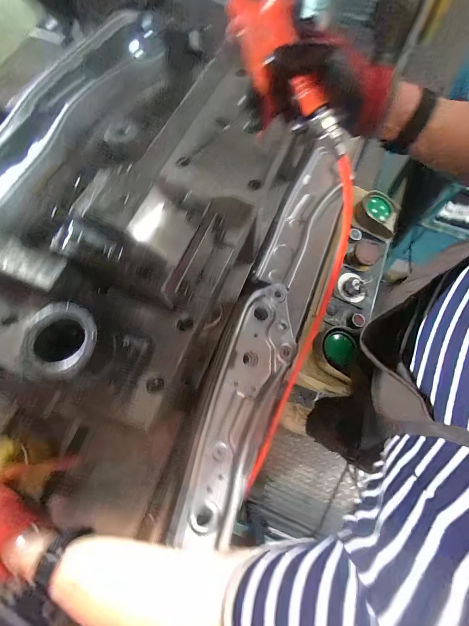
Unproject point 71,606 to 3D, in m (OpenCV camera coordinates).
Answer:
(-0.148, 0.266, 0.295)

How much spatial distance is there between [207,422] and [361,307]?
0.424 m

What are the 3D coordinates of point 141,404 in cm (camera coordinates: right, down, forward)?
(-10.1, 10.0, 34.4)

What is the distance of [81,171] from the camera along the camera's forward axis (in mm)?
382

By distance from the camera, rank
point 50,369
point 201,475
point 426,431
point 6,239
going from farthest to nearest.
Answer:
1. point 201,475
2. point 6,239
3. point 50,369
4. point 426,431

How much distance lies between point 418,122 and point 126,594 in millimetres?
566

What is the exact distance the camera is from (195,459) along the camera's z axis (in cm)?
45.1

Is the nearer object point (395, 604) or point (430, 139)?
point (395, 604)

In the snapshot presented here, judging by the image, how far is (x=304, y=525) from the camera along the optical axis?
116.1 cm

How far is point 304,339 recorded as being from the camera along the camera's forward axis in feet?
2.028

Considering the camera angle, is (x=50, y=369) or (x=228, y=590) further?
(x=50, y=369)

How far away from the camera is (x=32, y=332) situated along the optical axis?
12.00 inches

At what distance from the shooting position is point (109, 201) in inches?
12.44

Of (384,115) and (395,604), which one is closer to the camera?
(395,604)

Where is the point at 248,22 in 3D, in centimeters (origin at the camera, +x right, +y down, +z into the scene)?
(1.6, -30.8, 31.3)

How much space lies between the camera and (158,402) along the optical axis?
34.9 centimetres

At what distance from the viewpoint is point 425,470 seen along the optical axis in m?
0.206

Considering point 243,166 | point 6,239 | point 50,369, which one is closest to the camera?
point 50,369

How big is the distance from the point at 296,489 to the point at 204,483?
2.992ft

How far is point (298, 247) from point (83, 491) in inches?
23.30

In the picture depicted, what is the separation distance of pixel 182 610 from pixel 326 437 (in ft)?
2.434

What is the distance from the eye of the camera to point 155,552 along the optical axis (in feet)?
1.082

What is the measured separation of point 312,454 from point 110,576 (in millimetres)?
1054
